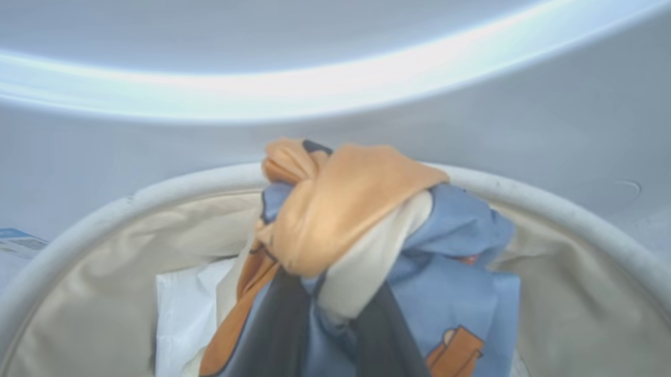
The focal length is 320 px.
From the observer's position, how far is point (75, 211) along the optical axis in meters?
0.18

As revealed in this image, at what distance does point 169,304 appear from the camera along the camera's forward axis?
0.715ft

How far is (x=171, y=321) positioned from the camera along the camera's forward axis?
0.22m

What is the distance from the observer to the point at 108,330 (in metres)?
0.19

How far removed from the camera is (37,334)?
0.16 m

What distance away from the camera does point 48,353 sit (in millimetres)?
166

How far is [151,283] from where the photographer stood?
20.6cm

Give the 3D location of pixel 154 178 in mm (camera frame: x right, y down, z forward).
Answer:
(-91, -5, 162)

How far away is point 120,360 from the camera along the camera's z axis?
0.20 metres

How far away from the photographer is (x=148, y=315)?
0.21m
